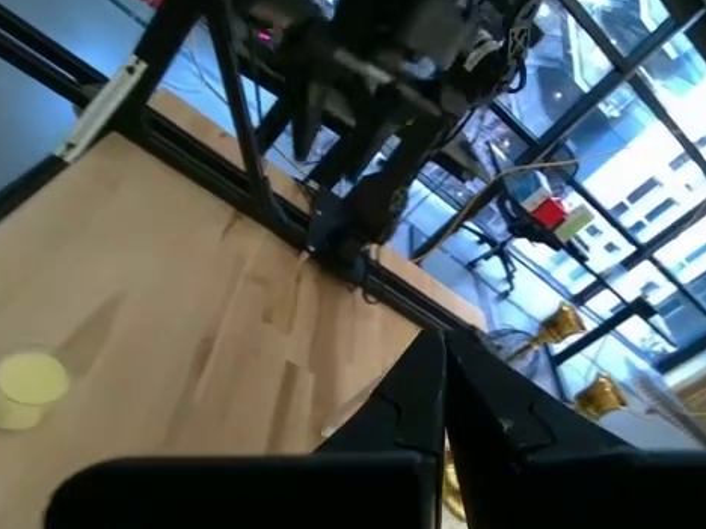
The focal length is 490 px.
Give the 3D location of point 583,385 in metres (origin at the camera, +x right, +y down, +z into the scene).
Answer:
(1.718, 0.903, 3.484)

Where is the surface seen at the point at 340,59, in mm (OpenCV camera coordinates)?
(-8, -139, 333)

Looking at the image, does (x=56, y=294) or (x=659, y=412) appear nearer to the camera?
(x=56, y=294)

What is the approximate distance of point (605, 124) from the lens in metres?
3.814

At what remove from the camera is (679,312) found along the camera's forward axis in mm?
4672

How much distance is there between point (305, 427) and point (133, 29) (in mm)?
2849

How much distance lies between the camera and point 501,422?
0.207ft

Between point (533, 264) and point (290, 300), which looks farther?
point (533, 264)

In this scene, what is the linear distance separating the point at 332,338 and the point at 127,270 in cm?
27.6

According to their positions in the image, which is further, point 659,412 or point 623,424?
point 659,412

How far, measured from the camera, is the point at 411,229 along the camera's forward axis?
3356mm

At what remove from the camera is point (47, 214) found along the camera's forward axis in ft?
1.752

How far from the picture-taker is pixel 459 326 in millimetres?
943

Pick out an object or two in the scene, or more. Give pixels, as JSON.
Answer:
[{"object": "glass jar", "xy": [27, 386]}]

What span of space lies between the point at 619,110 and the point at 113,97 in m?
4.105

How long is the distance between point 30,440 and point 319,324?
14.38 inches

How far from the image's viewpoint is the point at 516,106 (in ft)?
12.591

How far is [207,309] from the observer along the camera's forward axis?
58.6 centimetres
